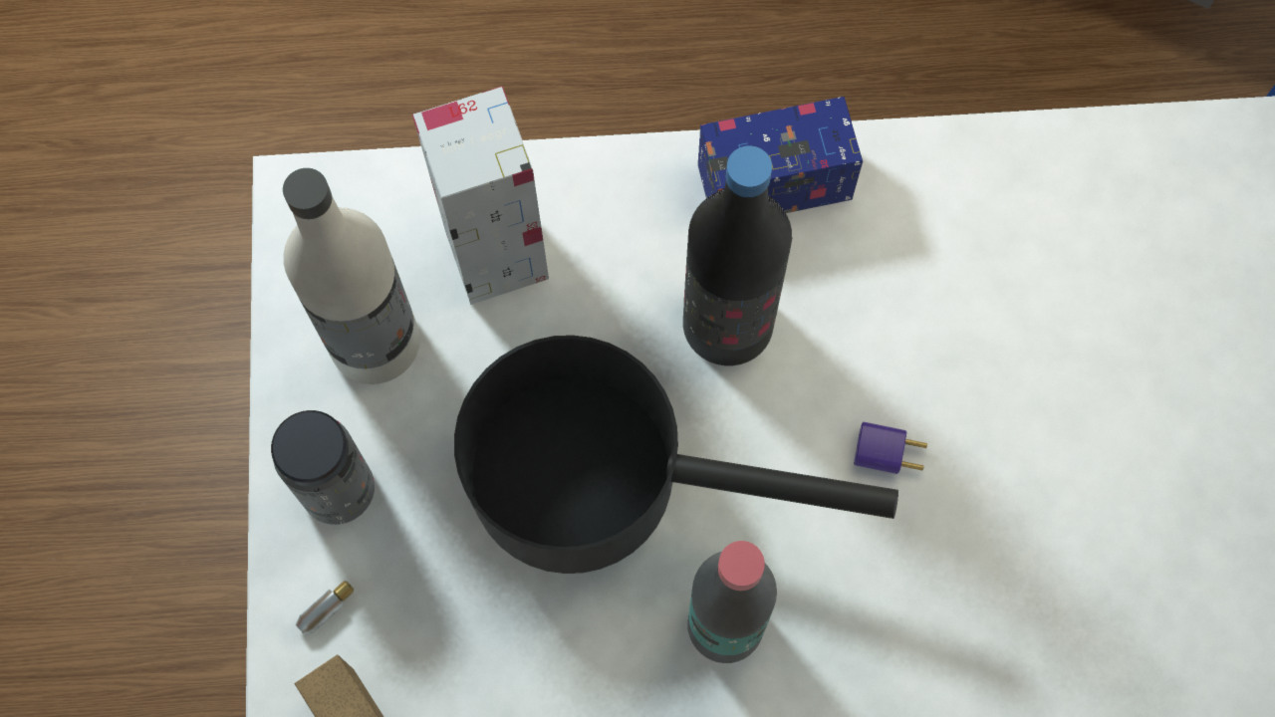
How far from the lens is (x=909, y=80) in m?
2.510

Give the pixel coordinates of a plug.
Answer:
[324, 608]

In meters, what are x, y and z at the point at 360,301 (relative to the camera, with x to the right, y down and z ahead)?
(-0.201, -0.042, 1.214)

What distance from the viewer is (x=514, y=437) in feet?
4.465

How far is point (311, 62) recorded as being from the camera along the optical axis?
2.524 meters

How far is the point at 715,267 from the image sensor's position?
120.4 centimetres

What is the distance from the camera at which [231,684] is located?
222.0cm

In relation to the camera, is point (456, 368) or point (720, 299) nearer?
point (720, 299)

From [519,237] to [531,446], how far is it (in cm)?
17.3

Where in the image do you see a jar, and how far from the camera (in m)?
[323, 467], 1.224 m

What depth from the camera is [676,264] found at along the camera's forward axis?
55.69 inches

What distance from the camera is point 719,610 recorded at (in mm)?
1157

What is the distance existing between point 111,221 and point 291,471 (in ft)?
4.432

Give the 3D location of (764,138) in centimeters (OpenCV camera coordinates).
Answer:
(10.4, -18.0, 136.7)

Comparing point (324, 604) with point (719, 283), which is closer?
point (719, 283)

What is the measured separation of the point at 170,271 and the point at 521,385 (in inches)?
47.69

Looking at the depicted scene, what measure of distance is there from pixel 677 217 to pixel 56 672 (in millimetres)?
1257

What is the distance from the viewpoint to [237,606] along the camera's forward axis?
225.4 centimetres

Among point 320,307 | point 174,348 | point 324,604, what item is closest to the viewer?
point 320,307
